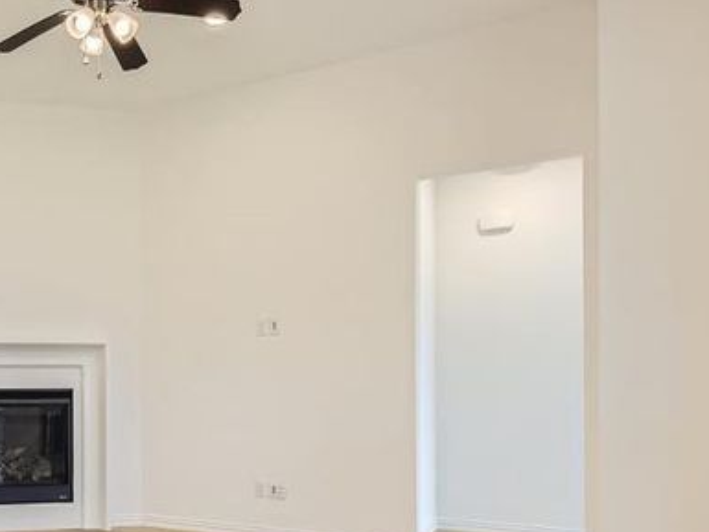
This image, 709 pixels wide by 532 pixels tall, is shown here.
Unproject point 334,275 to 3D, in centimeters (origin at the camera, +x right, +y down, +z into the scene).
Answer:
(-17, 8, 494)

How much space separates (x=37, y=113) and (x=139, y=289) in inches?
60.0

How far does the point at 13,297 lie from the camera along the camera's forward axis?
16.6 feet

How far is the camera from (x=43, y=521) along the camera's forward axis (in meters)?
4.81

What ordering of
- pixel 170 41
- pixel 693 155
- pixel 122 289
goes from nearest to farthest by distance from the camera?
pixel 693 155 < pixel 170 41 < pixel 122 289

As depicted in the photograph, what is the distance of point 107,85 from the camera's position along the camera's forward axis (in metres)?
5.10

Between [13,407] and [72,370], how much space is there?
53 centimetres

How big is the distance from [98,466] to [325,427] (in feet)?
5.69

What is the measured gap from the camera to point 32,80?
16.0 feet

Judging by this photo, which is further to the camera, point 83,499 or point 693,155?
point 83,499

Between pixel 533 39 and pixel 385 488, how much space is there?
9.14 ft

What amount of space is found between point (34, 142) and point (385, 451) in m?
3.42

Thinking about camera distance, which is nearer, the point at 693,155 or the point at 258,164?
the point at 693,155

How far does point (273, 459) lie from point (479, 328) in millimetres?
1848

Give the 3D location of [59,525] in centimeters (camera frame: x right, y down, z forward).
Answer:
(-217, 191, 484)

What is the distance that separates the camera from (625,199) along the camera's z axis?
3.86 metres

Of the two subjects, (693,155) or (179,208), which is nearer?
(693,155)

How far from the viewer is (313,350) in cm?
491

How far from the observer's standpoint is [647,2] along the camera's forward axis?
398 cm

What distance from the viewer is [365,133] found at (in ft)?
16.4

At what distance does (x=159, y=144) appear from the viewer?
216 inches

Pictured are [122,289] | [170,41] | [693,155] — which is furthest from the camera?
[122,289]

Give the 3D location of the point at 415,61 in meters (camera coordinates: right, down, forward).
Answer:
(0.31, -1.24, 4.93)
